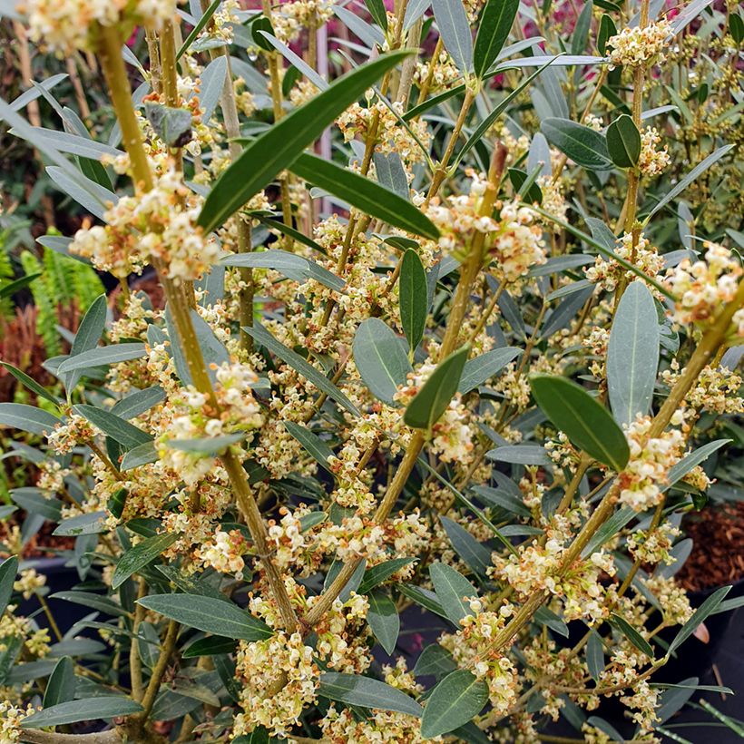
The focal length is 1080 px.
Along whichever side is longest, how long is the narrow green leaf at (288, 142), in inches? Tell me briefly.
around 2.4 inches
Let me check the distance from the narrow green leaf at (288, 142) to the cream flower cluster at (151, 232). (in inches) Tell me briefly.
Best guess: 1.5 inches.
